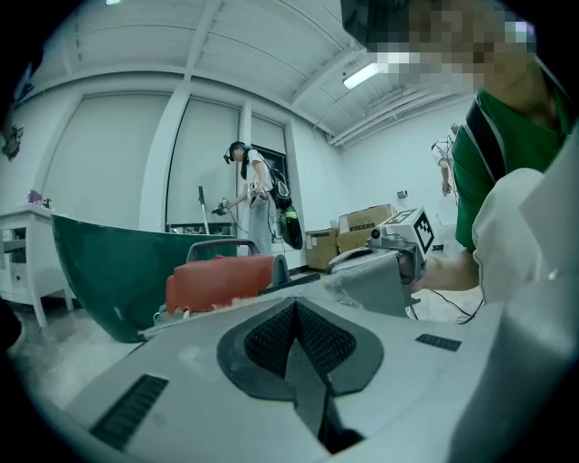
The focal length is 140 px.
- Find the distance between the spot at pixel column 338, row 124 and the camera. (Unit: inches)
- ~91.7 inches
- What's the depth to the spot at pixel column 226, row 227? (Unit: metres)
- ~1.513 metres
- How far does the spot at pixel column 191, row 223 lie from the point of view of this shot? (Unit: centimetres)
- ~125.4 centimetres
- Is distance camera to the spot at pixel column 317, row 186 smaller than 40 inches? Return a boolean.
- false
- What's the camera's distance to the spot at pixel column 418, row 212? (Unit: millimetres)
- ~172 millimetres
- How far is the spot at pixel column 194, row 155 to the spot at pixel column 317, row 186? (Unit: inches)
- ~72.6 inches
